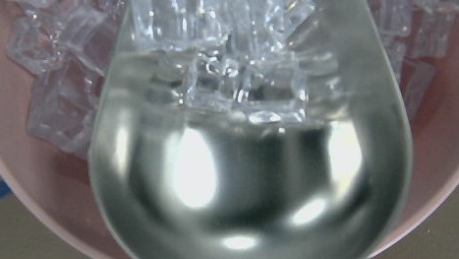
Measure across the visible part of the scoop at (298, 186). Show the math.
Actual span ~ 9.9 cm
Endpoints: (121, 244), (410, 150)
Apparent span = sqrt((410 - 121)**2 + (244 - 150)**2) = 304 px
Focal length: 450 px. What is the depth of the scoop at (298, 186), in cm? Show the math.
Distance from the camera = focal length * actual span / apparent span = 450 * 9.9 / 304 = 14.7 cm
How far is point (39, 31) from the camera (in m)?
0.20
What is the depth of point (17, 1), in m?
0.19
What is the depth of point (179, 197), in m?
0.15
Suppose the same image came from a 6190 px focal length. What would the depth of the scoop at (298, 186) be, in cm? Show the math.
Distance from the camera = focal length * actual span / apparent span = 6190 * 9.9 / 304 = 201.6 cm
